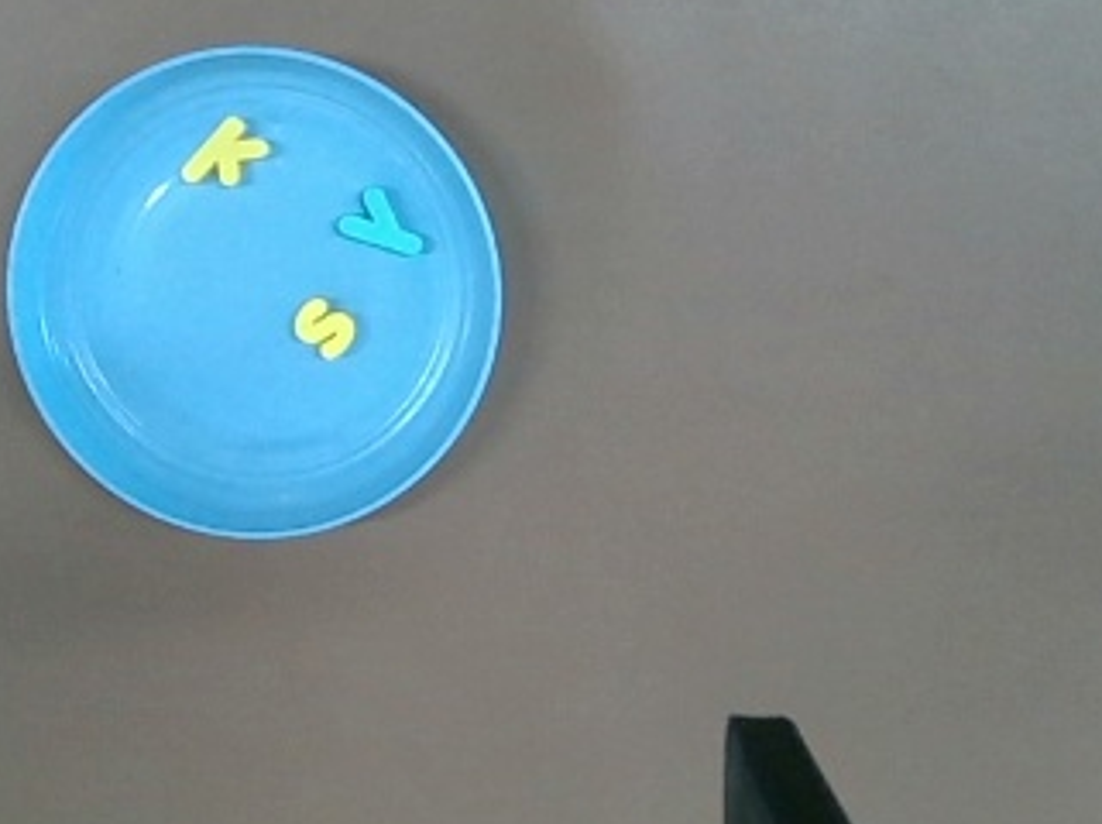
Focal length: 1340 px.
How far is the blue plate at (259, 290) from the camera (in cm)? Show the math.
Actual span ≈ 19.8 cm
Edge pixels: (8, 291), (502, 291)
Apparent span = 502 - 8 = 494 px
Depth = focal length × actual span / apparent span = 1340 × 19.8 / 494 = 53.7 cm
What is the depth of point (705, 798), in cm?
57.0
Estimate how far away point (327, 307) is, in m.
0.546
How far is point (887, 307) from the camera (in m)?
0.547
